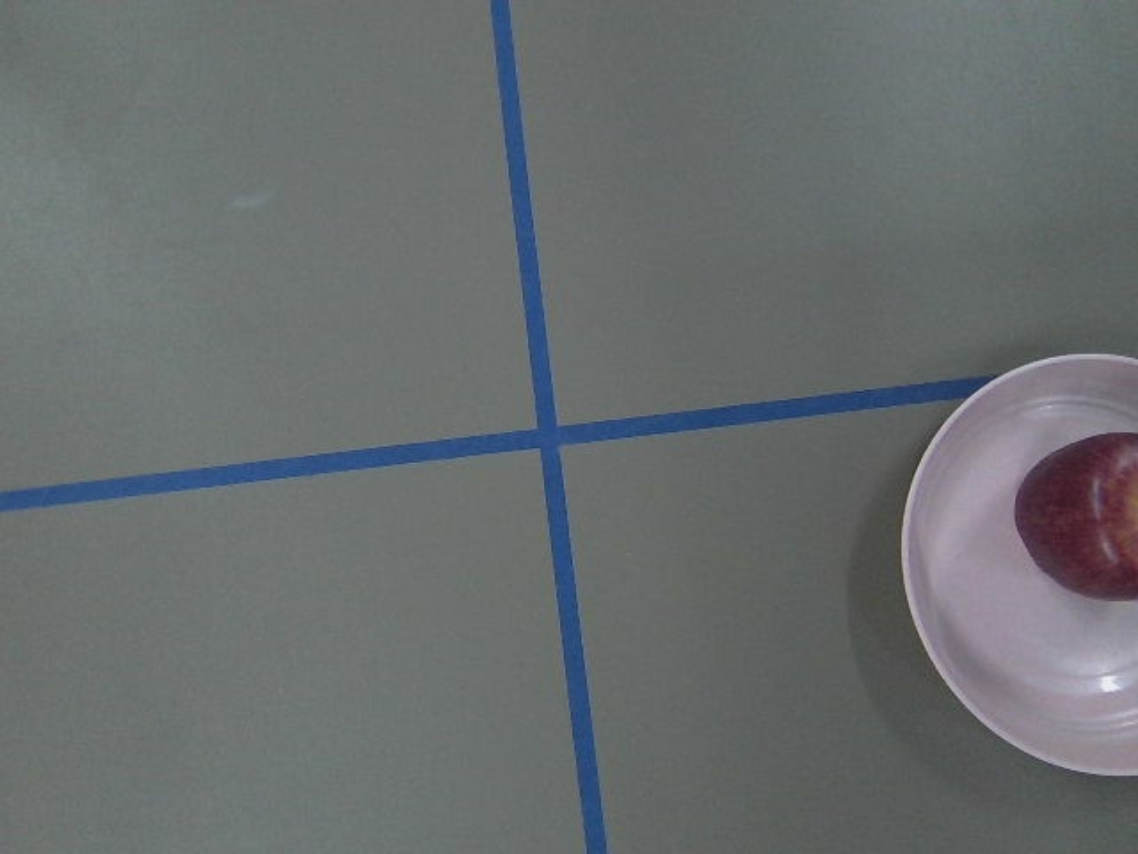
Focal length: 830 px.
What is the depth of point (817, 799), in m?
0.408
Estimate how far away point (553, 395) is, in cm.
42.8
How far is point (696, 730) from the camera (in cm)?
41.1
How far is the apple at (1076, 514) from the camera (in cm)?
37.9
